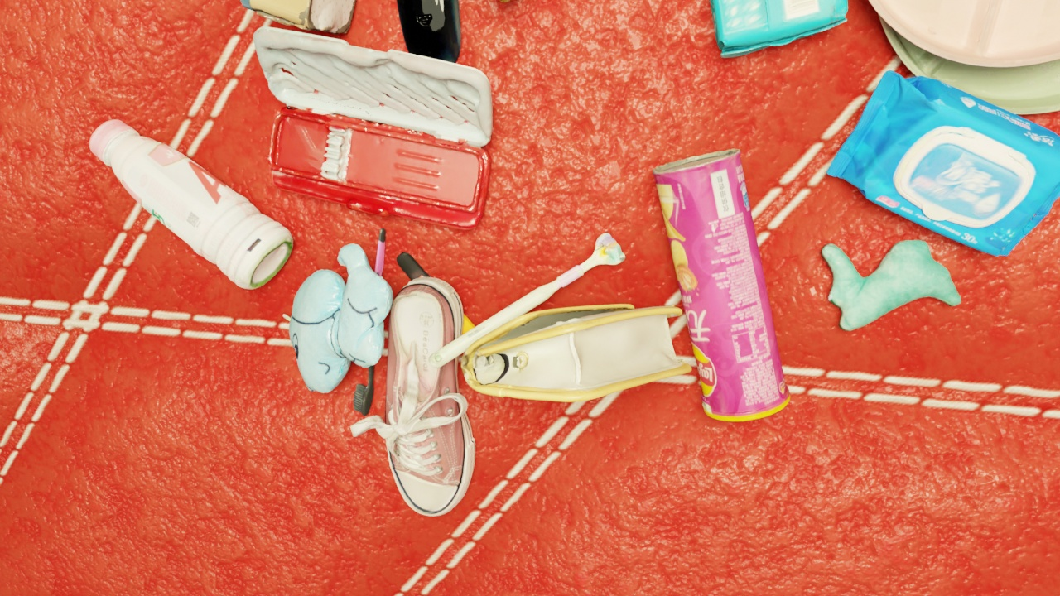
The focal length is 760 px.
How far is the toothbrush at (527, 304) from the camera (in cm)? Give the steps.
Edge pixels: (434, 366), (618, 243)
True size across the view ≈ 18.6 cm
Size in the image = √((618 - 434)² + (366 - 243)²) = 221 px
Depth = focal length · true size / size in the image = 760 · 18.6 / 221 = 64.0 cm
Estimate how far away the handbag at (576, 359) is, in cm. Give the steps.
Edge pixels: (460, 364), (673, 347)
True size across the view ≈ 17.3 cm
Size in the image = √((673 - 460)² + (364 - 347)²) = 214 px
Depth = focal length · true size / size in the image = 760 · 17.3 / 214 = 61.4 cm
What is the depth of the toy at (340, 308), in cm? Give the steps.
Edge pixels: (341, 247), (340, 381)
True size across the view ≈ 12.1 cm
Size in the image = √((341 - 340)² + (381 - 247)²) = 134 px
Depth = focal length · true size / size in the image = 760 · 12.1 / 134 = 68.6 cm
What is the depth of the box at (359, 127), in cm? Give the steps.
Edge pixels: (258, 60), (493, 108)
True size across the view ≈ 20.2 cm
Size in the image = √((493 - 258)² + (108 - 60)²) = 240 px
Depth = focal length · true size / size in the image = 760 · 20.2 / 240 = 64.0 cm
